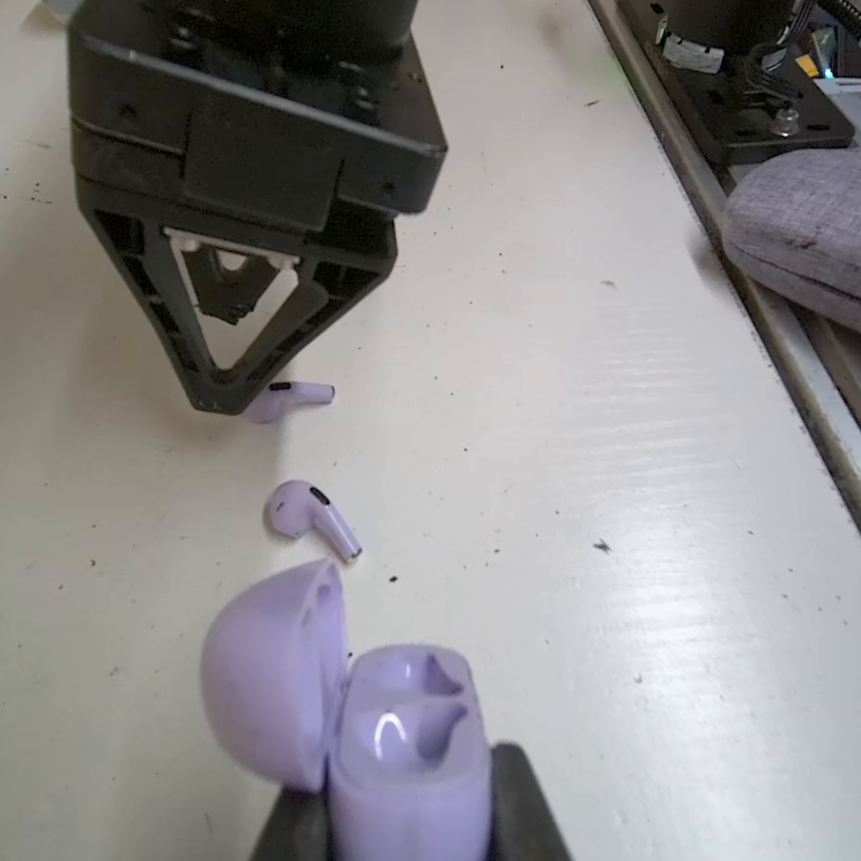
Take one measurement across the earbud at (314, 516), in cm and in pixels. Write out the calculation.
True size ≈ 2.8 cm
Edge pixels: (269, 497), (352, 532)
Apparent size = √((352 − 269)² + (532 − 497)²) = 90 px
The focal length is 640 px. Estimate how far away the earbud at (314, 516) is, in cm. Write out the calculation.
Depth = focal length × true size / apparent size = 640 × 2.8 / 90 = 19.9 cm
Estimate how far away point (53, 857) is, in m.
0.155
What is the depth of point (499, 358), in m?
0.245
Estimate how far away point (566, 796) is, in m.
0.157
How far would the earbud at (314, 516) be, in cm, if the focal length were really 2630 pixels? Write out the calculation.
Depth = focal length × true size / apparent size = 2630 × 2.8 / 90 = 81.8 cm
